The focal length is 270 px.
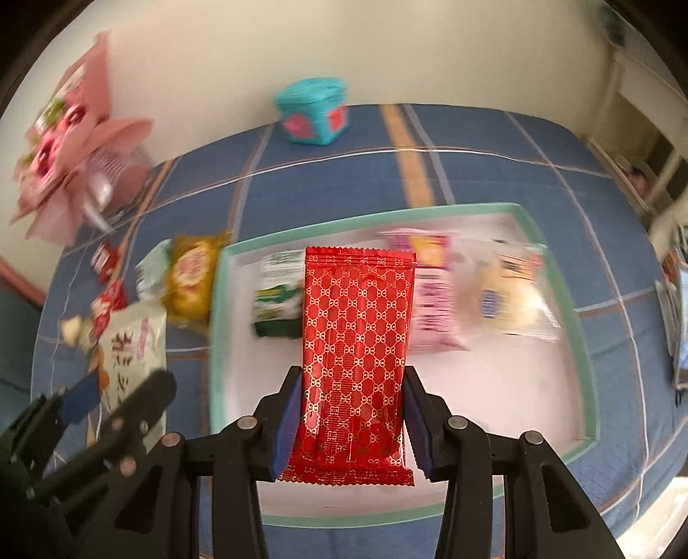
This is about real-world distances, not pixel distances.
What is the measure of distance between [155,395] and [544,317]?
239mm

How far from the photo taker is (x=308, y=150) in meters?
0.31

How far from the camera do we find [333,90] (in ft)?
0.84

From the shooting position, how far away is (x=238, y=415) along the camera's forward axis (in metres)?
0.18

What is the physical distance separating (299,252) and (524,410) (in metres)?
0.22

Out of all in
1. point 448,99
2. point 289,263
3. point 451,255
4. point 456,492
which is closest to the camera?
point 456,492

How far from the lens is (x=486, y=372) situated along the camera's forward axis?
17.6 centimetres

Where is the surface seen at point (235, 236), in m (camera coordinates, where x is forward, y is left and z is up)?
(0.261, 0.121, 0.071)

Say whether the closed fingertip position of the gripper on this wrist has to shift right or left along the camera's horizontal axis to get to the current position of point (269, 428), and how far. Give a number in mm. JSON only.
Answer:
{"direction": "left", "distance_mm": 26}

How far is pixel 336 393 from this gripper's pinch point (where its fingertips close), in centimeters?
2.2

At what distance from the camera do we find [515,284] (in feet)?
0.50

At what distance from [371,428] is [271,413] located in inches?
1.78

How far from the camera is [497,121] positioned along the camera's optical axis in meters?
0.32

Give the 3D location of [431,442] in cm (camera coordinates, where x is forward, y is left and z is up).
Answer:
(7.1, -2.5, -4.3)

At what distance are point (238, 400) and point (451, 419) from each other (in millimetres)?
172

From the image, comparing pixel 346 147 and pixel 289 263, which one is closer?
pixel 289 263

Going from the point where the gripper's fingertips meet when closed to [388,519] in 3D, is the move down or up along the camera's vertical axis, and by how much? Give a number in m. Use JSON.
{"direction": "down", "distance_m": 0.102}

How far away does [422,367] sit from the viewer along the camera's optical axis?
18.5 centimetres

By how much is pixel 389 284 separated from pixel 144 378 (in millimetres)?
130

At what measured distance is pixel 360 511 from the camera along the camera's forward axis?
14.6 cm

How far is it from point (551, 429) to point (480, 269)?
0.477 ft

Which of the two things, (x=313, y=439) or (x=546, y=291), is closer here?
(x=313, y=439)

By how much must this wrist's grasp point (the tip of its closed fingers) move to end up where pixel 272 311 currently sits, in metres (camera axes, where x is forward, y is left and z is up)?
(0.061, 0.057, 0.030)

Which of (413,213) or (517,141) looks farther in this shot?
(517,141)

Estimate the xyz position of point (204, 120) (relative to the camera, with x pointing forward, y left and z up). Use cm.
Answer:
(34.2, 26.1, 32.9)

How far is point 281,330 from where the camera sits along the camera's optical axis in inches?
7.77

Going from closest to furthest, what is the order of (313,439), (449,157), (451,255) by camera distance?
(313,439) < (451,255) < (449,157)
